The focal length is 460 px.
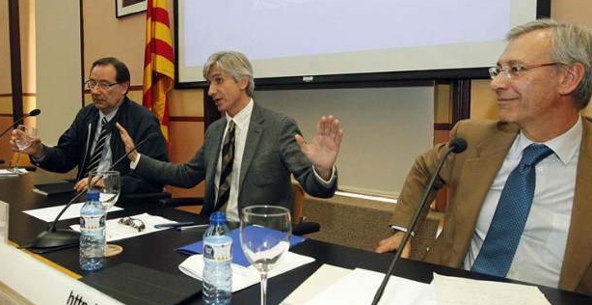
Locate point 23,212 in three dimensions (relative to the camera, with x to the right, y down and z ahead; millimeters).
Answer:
(-1005, 222, 1663)

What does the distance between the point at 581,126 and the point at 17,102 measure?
258 inches

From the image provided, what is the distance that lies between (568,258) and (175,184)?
1.72 metres

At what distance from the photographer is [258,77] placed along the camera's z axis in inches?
123

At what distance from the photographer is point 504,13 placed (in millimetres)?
2162

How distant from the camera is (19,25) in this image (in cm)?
599

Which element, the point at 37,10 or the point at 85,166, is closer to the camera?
the point at 85,166

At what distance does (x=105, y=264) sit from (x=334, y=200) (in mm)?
1902

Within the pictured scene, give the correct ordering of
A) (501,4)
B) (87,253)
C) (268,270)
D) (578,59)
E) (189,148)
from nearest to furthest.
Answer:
(268,270) → (87,253) → (578,59) → (501,4) → (189,148)

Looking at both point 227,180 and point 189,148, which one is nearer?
point 227,180

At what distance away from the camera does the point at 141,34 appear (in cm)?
410

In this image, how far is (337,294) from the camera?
0.93m

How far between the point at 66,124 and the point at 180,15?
2331mm

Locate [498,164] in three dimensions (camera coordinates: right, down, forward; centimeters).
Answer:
(66, 4, 149)

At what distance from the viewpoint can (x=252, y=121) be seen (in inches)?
85.7

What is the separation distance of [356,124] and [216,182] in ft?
3.68

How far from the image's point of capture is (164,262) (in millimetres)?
1164

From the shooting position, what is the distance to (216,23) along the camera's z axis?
3412 mm

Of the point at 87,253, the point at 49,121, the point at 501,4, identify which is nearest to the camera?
the point at 87,253

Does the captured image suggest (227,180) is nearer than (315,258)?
No

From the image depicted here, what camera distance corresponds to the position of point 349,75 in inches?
106

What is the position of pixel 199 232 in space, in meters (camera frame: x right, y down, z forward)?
(-0.31, 0.25, 1.45)

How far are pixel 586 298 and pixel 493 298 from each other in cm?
22
